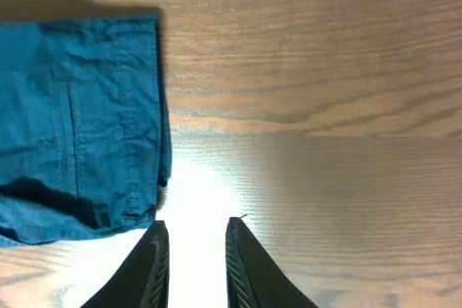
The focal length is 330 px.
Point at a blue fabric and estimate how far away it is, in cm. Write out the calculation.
Location: (23, 152)
Opposite edges: (16, 24), (23, 243)
Apparent size = √((23 − 16)² + (243 − 24)²) = 219 px
Real size ≈ 25.3 cm
Depth = focal length × real size / apparent size = 330 × 25.3 / 219 = 38.1 cm
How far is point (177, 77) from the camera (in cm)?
36.5
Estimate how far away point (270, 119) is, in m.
0.358
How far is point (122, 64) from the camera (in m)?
0.357
